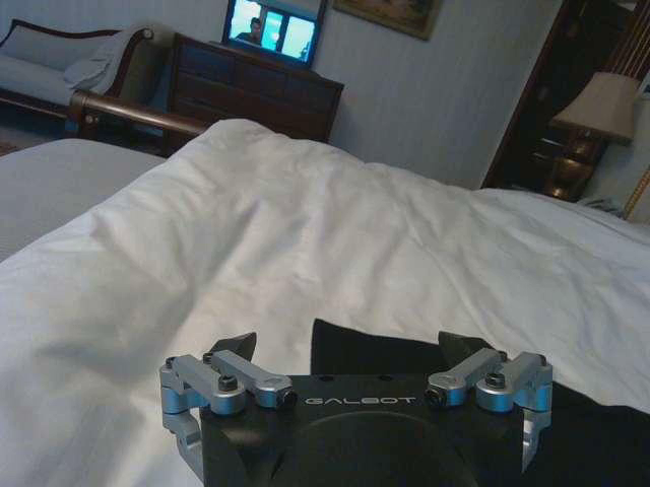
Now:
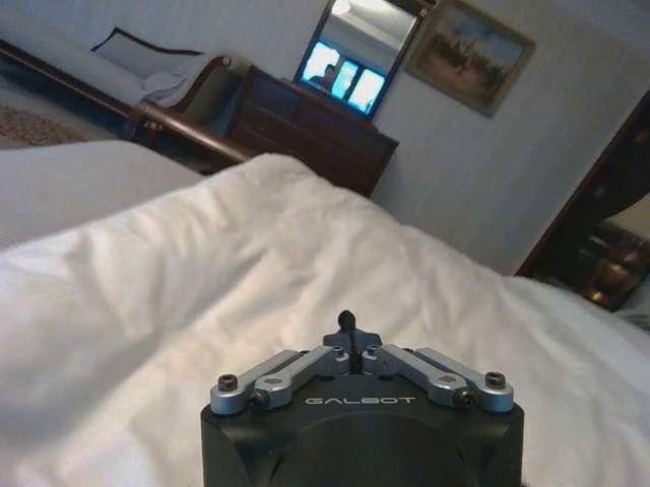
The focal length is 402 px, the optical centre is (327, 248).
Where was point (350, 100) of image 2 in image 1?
[284, 51]
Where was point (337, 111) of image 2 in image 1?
[274, 64]
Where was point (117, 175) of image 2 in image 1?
[77, 171]
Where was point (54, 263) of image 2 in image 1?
[85, 240]
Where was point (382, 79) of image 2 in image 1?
[311, 23]
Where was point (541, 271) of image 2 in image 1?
[502, 178]
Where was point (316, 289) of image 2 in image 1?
[313, 228]
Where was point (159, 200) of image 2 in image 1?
[144, 177]
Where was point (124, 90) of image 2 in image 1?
[46, 87]
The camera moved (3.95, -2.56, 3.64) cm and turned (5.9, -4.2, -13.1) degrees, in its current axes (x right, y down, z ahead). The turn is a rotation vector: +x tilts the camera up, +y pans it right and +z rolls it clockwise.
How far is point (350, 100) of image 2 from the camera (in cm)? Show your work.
In image 1: (284, 51)
Lens distortion: small
Without the rotation = (284, 51) rotated by (-5.9, 4.2, 13.1) degrees = (354, 99)
Disparity in x = 354 - 350 = 4 px, too small to triangulate
Estimated depth ~ 317.3 cm
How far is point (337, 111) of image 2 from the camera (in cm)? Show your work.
In image 1: (274, 64)
Lens distortion: small
Without the rotation = (274, 64) rotated by (-5.9, 4.2, 13.1) degrees = (342, 109)
Disparity in x = 342 - 337 = 5 px, too small to triangulate
Estimated depth ~ 278.1 cm
